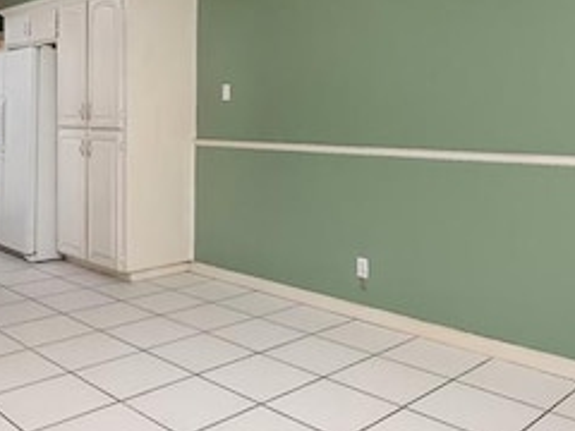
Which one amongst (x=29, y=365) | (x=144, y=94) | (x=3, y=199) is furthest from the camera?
(x=3, y=199)

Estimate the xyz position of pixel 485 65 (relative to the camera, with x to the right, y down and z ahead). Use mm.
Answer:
(1006, -788, 3358)

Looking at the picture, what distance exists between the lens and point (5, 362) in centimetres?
314

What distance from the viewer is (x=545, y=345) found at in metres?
3.32

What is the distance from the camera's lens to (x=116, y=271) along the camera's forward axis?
4798 millimetres

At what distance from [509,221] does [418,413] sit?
44.5 inches

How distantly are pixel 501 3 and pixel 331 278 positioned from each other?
6.26ft

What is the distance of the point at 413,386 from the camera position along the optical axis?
306 cm

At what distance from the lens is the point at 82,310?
4.04m

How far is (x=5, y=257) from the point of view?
5.48m

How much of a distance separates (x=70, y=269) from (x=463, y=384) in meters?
3.21

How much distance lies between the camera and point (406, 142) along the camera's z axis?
12.2ft

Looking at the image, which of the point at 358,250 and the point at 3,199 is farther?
the point at 3,199

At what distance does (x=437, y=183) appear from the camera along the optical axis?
3.63 meters

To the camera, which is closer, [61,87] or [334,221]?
[334,221]

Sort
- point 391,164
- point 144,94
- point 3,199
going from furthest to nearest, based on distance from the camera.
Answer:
point 3,199 → point 144,94 → point 391,164

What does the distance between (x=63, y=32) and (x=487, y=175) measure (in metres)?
3.48

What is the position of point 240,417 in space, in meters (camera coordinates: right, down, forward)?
(-0.20, 0.79, 2.69)

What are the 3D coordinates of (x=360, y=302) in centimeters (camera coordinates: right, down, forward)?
(42, 50, 405)

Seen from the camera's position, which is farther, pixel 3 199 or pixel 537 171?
pixel 3 199

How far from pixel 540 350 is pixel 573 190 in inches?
31.3

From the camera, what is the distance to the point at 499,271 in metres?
3.43

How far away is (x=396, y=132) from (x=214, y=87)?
167cm
